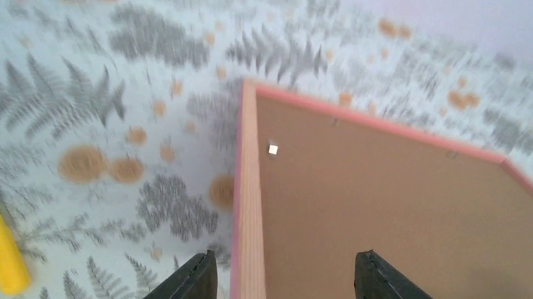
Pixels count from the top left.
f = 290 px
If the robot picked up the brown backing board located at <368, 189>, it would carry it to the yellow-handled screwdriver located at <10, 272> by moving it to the left in the frame.
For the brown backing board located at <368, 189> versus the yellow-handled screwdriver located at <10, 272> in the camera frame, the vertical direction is up.
